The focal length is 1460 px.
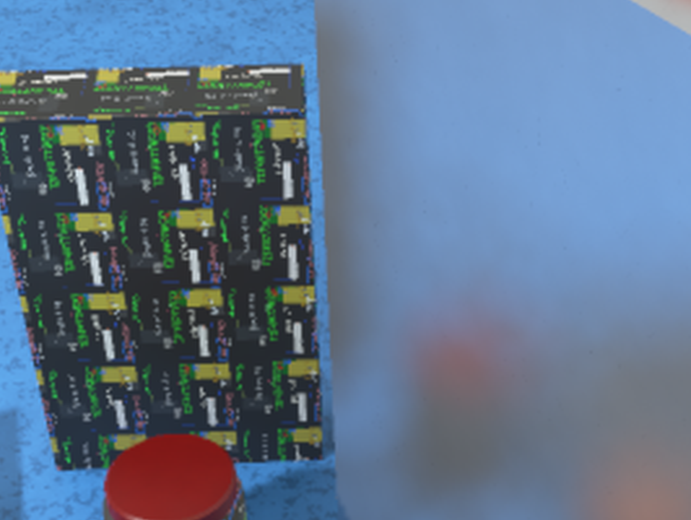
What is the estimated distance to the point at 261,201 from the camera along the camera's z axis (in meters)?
0.875

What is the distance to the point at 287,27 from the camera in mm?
1514

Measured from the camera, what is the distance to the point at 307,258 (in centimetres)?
90.0

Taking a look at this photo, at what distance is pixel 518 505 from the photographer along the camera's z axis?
28.19 inches

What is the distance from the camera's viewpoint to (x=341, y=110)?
0.738 m
